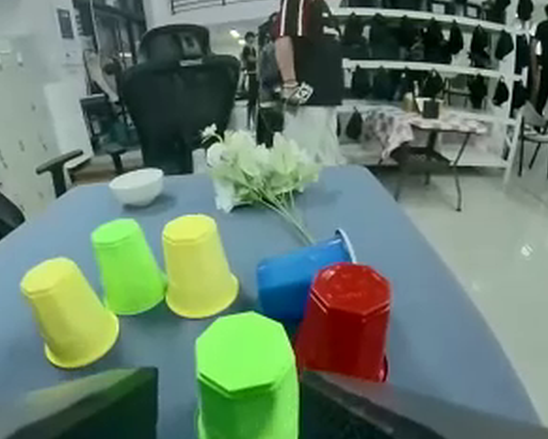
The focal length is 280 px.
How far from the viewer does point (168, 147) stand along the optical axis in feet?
3.701

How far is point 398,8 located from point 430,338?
8.851ft

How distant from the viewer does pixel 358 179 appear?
538 millimetres

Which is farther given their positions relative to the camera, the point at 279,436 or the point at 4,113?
the point at 4,113

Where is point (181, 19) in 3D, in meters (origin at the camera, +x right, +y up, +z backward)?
(-1.849, 4.377, -5.277)

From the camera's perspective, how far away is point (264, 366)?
0.124 metres

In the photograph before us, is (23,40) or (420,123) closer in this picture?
(420,123)

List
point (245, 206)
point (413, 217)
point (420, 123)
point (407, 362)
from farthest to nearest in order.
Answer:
1. point (413, 217)
2. point (420, 123)
3. point (245, 206)
4. point (407, 362)

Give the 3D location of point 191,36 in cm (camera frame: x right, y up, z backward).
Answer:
(-28.6, 68.5, -93.1)

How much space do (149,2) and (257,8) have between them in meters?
2.339

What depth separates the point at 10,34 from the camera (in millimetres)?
1837

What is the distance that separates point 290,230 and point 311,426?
30.7 cm

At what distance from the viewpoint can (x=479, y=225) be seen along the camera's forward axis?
1830mm

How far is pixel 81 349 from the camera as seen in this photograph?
190mm

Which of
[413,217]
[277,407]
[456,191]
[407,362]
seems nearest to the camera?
[277,407]

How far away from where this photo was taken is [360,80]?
2290 millimetres

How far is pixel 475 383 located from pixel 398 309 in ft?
0.300

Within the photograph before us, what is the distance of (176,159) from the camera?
1.164m

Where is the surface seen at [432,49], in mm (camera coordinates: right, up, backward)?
(1361, 1414, -2117)

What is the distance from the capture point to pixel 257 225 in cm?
40.1

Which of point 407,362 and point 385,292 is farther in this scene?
point 407,362

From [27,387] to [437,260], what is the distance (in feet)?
1.419

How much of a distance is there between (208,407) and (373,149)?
2.464 meters
